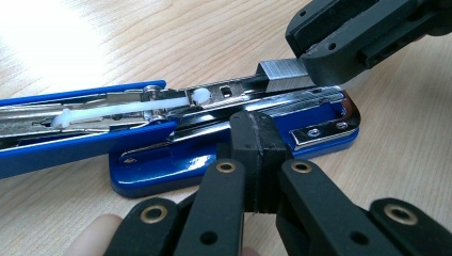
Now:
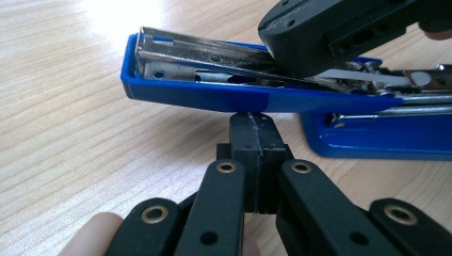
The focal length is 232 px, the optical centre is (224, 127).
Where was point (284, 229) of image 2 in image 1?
on the gripper
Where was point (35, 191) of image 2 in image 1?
out of view
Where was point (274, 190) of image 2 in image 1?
on the gripper
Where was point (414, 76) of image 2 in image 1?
[194, 94]
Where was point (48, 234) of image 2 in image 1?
out of view
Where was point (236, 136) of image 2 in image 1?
on the gripper
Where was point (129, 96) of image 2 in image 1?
out of view
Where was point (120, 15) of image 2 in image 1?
out of view
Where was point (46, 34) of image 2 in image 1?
out of view
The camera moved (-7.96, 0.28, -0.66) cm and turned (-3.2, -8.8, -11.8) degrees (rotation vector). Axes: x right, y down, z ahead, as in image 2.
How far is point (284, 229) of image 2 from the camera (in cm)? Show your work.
In image 1: it moves with the camera, so can't triangulate
Estimated depth ≈ 6.5 cm
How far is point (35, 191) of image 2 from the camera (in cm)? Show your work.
In image 1: out of view, so can't triangulate
Estimated depth ≈ 9.5 cm
